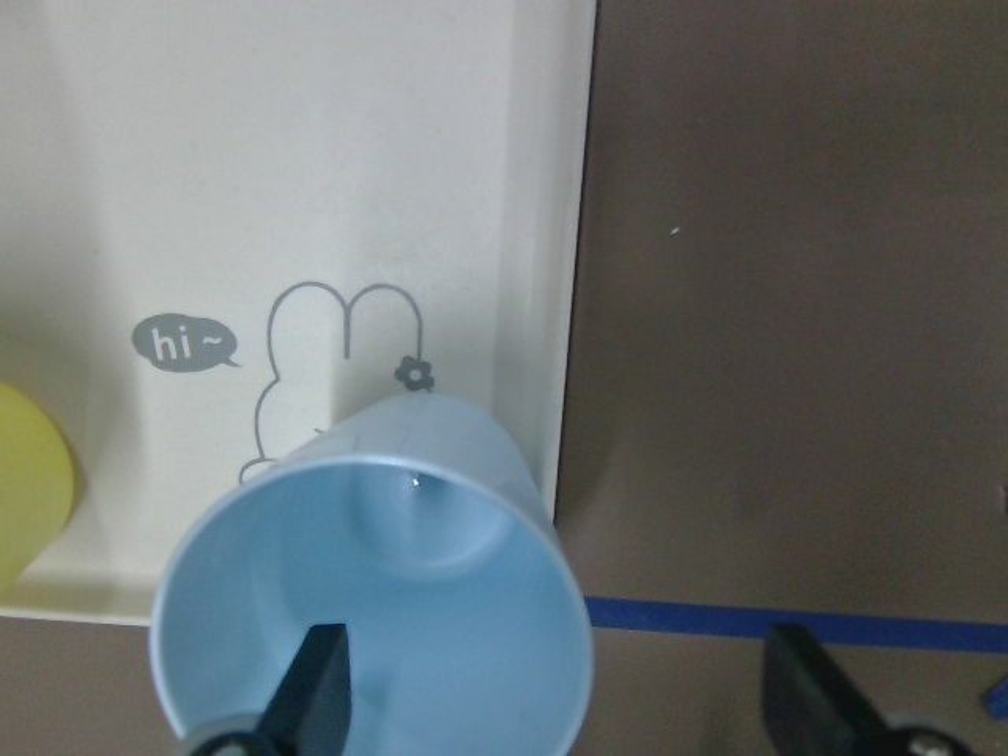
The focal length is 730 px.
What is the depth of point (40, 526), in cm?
18.8
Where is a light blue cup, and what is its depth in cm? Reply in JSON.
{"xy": [403, 528], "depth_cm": 20.8}
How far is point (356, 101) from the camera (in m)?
0.183
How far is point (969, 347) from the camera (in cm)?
19.9
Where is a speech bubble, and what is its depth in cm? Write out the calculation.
Position in the image: (177, 342)
Edges: (133, 342), (237, 342)
Size in pixels = 237 - 133 = 104 px
True size ≈ 2.8 cm
Depth = focal length * true size / size in pixels = 730 * 2.8 / 104 = 19.7 cm
